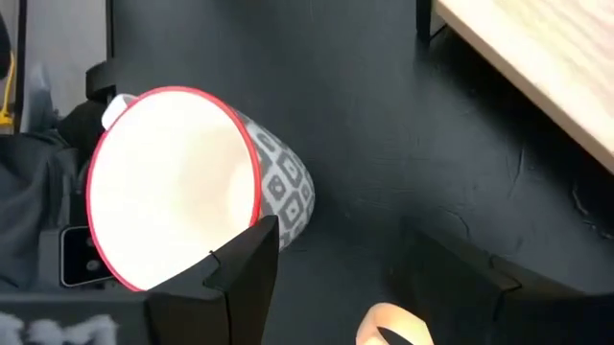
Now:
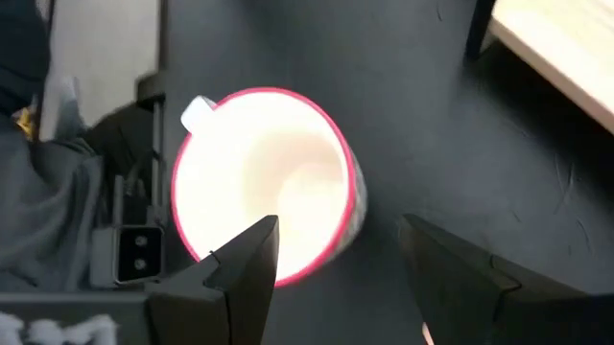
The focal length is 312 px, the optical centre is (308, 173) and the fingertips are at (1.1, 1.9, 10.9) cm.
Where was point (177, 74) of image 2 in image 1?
[126, 64]
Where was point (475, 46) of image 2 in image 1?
[425, 27]
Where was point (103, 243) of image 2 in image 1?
[49, 245]
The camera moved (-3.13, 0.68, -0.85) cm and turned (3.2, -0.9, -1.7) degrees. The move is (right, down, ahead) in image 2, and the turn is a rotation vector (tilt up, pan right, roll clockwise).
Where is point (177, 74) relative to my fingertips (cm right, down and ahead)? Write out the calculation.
Match in image 1: (126, 64)
Lens distortion: small
Without the rotation = (126, 64) rotated by (-3.2, 0.9, 1.7) degrees = (139, 79)
Shift in x = 139 - 177 = -38 px
Pixels from centre = 139 - 308 = -169 px
Depth = (focal length * move right - pixels from centre * move ahead) / shift = (312 * (-3.13) - (-169) * (-0.85)) / (-38) = (-976.56 - 143.65) / (-38) = -1120.21 / (-38) = 29.5 cm
Right of the camera ≈ -12.5 cm
Down from the camera ≈ -9.5 cm
From the fingertips = (right, down, depth) - fingertips = (-12.5, -9.5, 29.5) - (1.1, 1.9, 10.9) = (-13.6, -11.4, 18.6) cm
Between the fingers? no
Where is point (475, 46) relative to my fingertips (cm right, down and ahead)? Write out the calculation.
Match in image 1: (425, 27)
Lens distortion: small
Without the rotation = (425, 27) rotated by (-3.2, 0.9, 1.7) degrees = (432, 50)
Shift in x = 432 - 475 = -43 px
Pixels from centre = 432 - 308 = 124 px
Depth = (focal length * move right - pixels from centre * move ahead) / shift = (312 * (-3.13) - 124 * (-0.85)) / (-43) = (-976.56 - (-105.4)) / (-43) = -871.16 / (-43) = 20.3 cm
Right of the camera ≈ 11.0 cm
Down from the camera ≈ -8.4 cm
From the fingertips = (right, down, depth) - fingertips = (11.0, -8.4, 20.3) - (1.1, 1.9, 10.9) = (9.9, -10.3, 9.4) cm
Between the fingers? no
